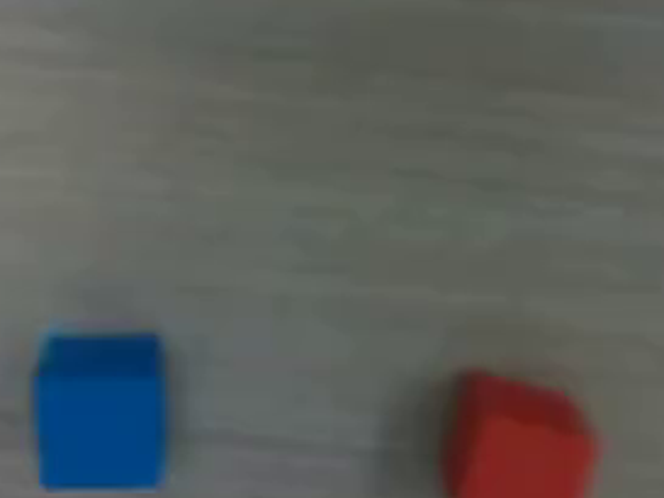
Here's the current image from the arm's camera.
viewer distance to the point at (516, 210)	32.7 cm
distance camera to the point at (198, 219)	32.4 cm
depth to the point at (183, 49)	31.4 cm
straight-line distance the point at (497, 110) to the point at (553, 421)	6.7 cm
